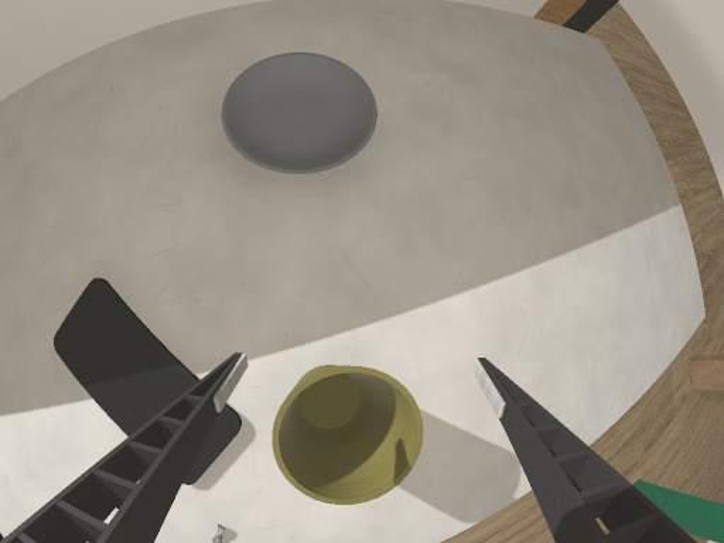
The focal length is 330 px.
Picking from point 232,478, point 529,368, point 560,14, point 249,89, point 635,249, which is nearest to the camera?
point 232,478

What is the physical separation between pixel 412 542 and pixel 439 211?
0.283 m

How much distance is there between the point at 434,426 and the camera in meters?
0.231

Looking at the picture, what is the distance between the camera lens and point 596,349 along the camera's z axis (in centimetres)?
27.8

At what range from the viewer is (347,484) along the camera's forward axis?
144mm

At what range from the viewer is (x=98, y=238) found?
19.7cm

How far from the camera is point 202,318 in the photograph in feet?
0.684

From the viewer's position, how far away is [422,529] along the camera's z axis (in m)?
0.214

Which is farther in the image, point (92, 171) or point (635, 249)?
point (635, 249)

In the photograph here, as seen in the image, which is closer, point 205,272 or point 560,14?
point 205,272

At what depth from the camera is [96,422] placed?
17.6cm

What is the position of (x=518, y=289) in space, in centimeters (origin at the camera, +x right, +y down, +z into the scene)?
(13.6, 1.5, 26.4)

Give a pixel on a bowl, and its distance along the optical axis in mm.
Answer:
(299, 113), 242 mm

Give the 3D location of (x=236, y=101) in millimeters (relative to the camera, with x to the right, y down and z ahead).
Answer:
(-97, -132, 219)

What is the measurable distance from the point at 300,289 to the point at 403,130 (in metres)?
0.159

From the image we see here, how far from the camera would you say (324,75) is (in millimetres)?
243

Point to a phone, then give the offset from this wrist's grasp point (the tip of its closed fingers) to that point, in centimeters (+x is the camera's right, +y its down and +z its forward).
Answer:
[132,369], offset (-15.9, 3.8, 7.8)

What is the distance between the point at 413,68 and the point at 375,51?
41 millimetres

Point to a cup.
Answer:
[347,434]

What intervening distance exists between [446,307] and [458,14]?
1.190 ft
